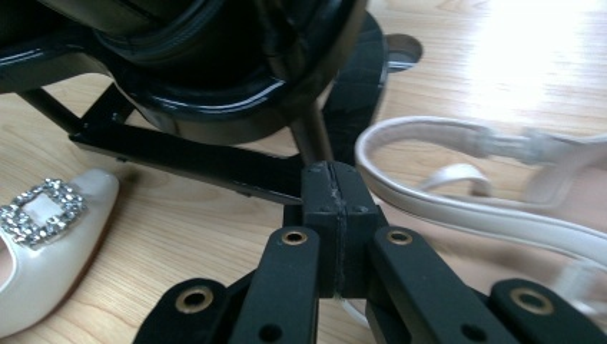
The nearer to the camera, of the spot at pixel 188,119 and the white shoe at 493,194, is the spot at pixel 188,119.
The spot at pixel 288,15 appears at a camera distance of 10 centimeters.
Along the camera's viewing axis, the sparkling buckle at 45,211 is 20 centimeters out.
